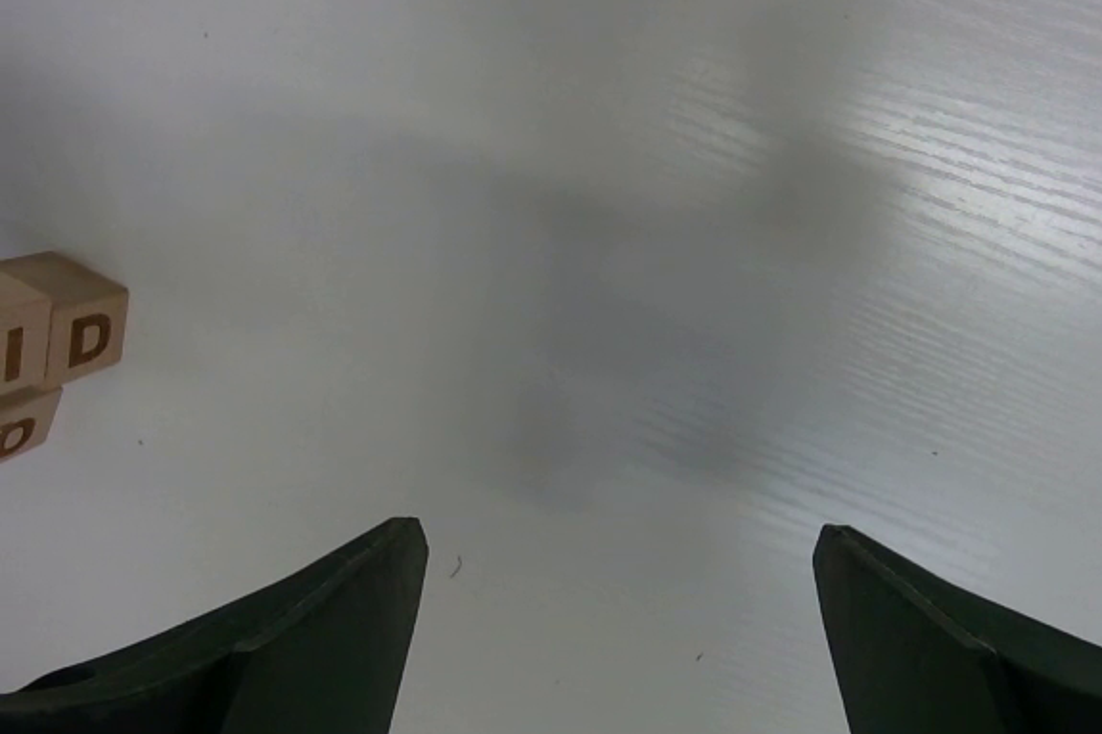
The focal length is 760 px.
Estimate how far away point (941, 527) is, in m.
0.225
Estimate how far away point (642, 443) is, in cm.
23.4
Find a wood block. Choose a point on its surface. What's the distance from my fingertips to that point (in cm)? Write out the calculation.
Where the fingertips would meet: at (613, 544), depth ≈ 14.9 cm
Wood block: at (87, 301), depth ≈ 23.7 cm
Ahead = object depth − fingertip depth = 23.7 − 14.9 = 8.8 cm
Right of the fingertips ≈ -16.9 cm
Down from the fingertips ≈ -6.4 cm
Straight-line distance = √(ahead² + right² + down²) = √(8.8² + (-16.9)² + (-6.4)²) = 20.1 cm
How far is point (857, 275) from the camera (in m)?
0.202
